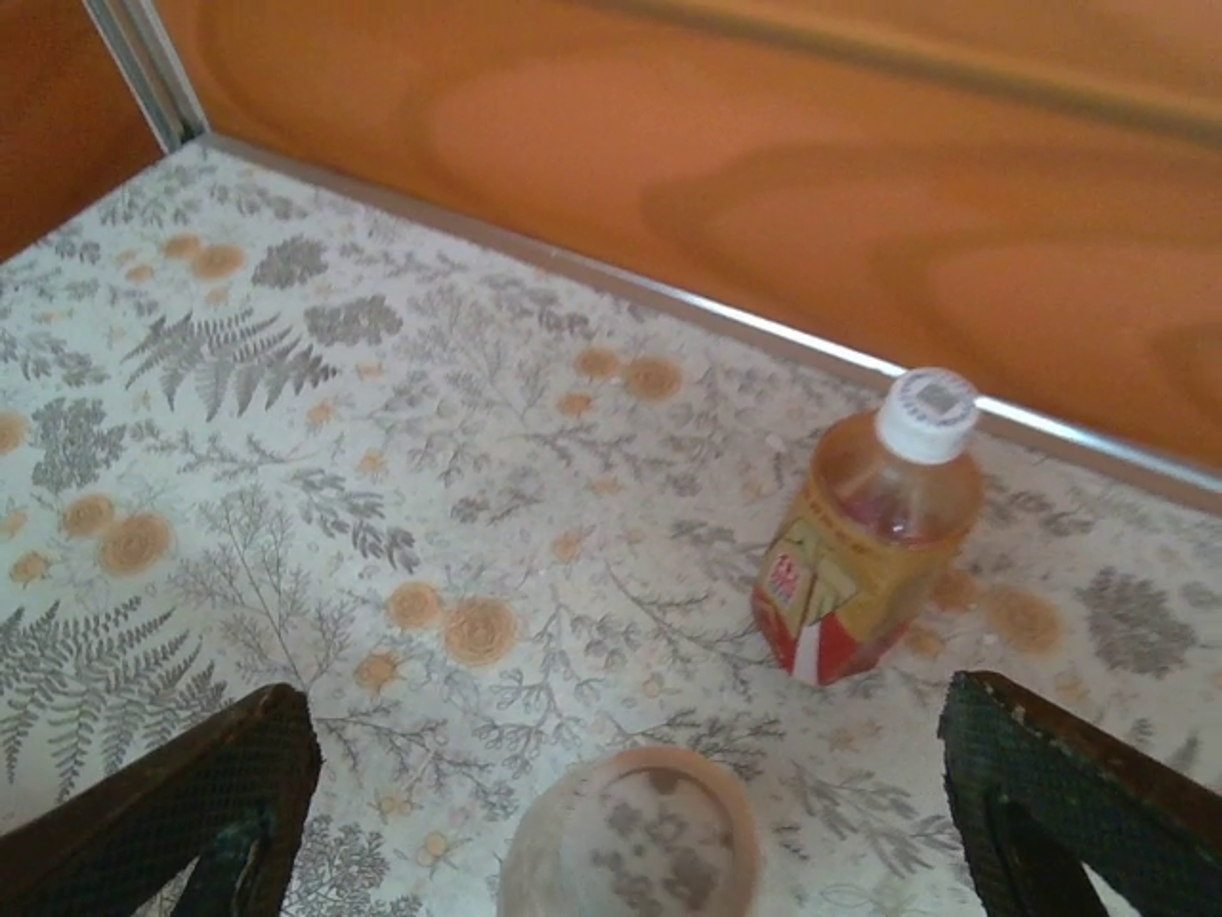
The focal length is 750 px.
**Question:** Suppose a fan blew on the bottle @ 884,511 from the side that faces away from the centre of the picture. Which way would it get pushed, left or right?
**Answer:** left

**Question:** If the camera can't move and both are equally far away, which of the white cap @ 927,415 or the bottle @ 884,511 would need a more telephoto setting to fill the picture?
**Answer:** the white cap

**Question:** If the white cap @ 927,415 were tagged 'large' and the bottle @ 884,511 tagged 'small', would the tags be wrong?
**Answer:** yes

